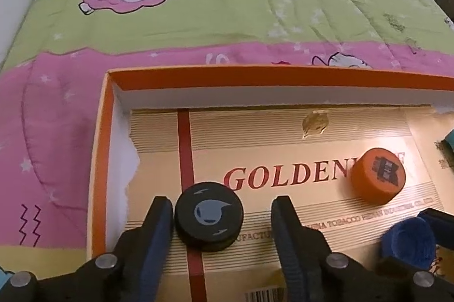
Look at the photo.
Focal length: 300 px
Taking the black cap located at <209, 212> as the fixed target, in which direction, right or left, must the yellow-orange cap located at <378, 177> travel within the frame?
left
Do you think the black cap located at <209, 212> is too wide for the gripper fingers if they open to 4 cm? Answer yes or no.
no
